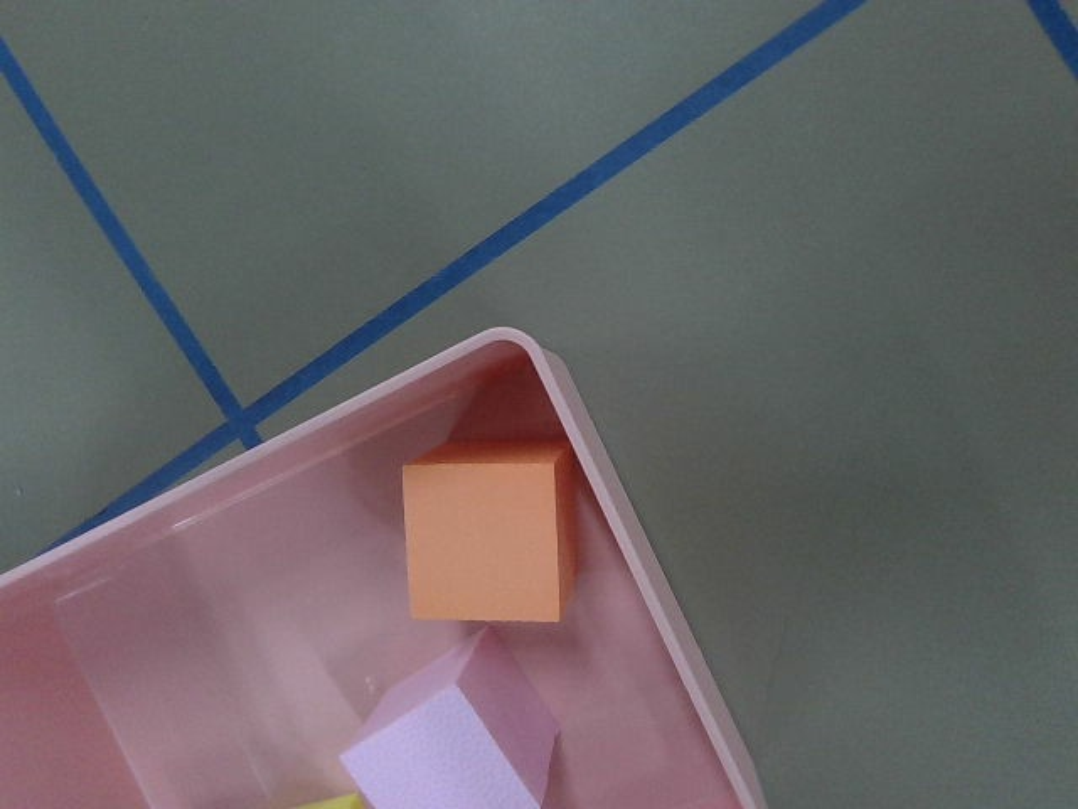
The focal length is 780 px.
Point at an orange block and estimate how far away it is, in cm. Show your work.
Pixel: (489, 504)
Opposite edges: (406, 533), (571, 530)
Size in the image = sqrt((571 - 406)^2 + (533 - 530)^2) = 165 px
Physical size: about 6.6 cm
Depth = focal length * physical size / size in the image = 780 * 6.6 / 165 = 31.2 cm
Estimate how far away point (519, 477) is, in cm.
30.1
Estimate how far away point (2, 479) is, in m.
0.41
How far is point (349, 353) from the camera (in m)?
0.37
